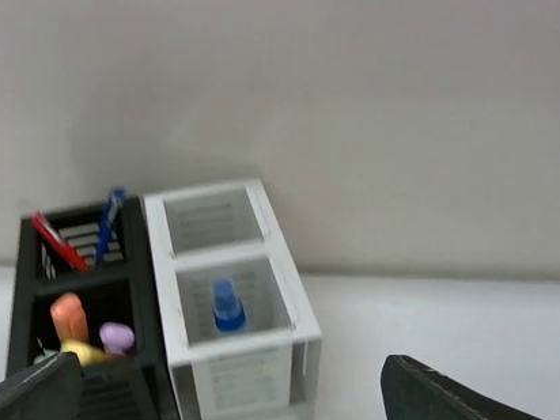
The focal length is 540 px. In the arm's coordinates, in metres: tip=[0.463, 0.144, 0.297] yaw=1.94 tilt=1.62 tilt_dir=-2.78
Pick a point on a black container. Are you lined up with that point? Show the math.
Black container: pixel (128, 403)
Going straight down, the gripper lands: below the image
Error right in the image ≈ -0.092 m
Error up in the image ≈ 0.128 m
Image right, in the arm's axes = (cos(yaw), sin(yaw)) = (cos(1.94), sin(1.94)) = (-0.361, 0.933)
Image up, in the arm's axes = (-sin(yaw), cos(yaw)) = (-0.933, -0.361)
Move = error right × image right + error up × image up = -0.092 × (-0.361, 0.933) + 0.128 × (-0.933, -0.361) = (-0.086, -0.132) m
Goal = tip + move = (0.463, 0.144) + (-0.086, -0.132) = (0.377, 0.012) m
Length of the move = √((-0.086)² + (-0.132)²) = 0.158 m
Lined up (within 0.02 m)? 0.158 ≥ 0.02, so no
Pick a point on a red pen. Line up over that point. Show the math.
Red pen: pixel (59, 245)
Going straight down, the gripper lands: below the image
Error right in the image ≈ -0.163 m
Error up in the image ≈ 0.264 m
Image right, in the arm's axes = (cos(yaw), sin(yaw)) = (cos(1.94), sin(1.94)) = (-0.361, 0.933)
Image up, in the arm's axes = (-sin(yaw), cos(yaw)) = (-0.933, -0.361)
Move = error right × image right + error up × image up = -0.163 × (-0.361, 0.933) + 0.264 × (-0.933, -0.361) = (-0.187, -0.247) m
Goal = tip + move = (0.463, 0.144) + (-0.187, -0.247) = (0.276, -0.103) m
Length of the move = √((-0.187)² + (-0.247)²) = 0.310 m
Lined up before moving (within 0.02 m)? 0.310 ≥ 0.02, so no
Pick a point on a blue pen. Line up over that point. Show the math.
Blue pen: pixel (116, 197)
Going straight down, the gripper lands: below the image
Error right in the image ≈ -0.111 m
Error up in the image ≈ 0.294 m
Image right, in the arm's axes = (cos(yaw), sin(yaw)) = (cos(1.94), sin(1.94)) = (-0.361, 0.933)
Image up, in the arm's axes = (-sin(yaw), cos(yaw)) = (-0.933, -0.361)
Move = error right × image right + error up × image up = -0.111 × (-0.361, 0.933) + 0.294 × (-0.933, -0.361) = (-0.234, -0.210) m
Goal = tip + move = (0.463, 0.144) + (-0.234, -0.210) = (0.229, -0.066) m
Length of the move = √((-0.234)² + (-0.210)²) = 0.314 m
Lined up before moving (within 0.02 m)? 0.314 ≥ 0.02, so no
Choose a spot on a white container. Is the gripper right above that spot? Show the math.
White container: pixel (210, 231)
Going straight down, the gripper lands: below the image
Error right in the image ≈ -0.035 m
Error up in the image ≈ 0.308 m
Image right, in the arm's axes = (cos(yaw), sin(yaw)) = (cos(1.94), sin(1.94)) = (-0.361, 0.933)
Image up, in the arm's axes = (-sin(yaw), cos(yaw)) = (-0.933, -0.361)
Move = error right × image right + error up × image up = -0.035 × (-0.361, 0.933) + 0.308 × (-0.933, -0.361) = (-0.275, -0.144) m
Goal = tip + move = (0.463, 0.144) + (-0.275, -0.144) = (0.188, 0.000) m
Length of the move = √((-0.275)² + (-0.144)²) = 0.310 m
Lined up (within 0.02 m)? 0.310 ≥ 0.02, so no
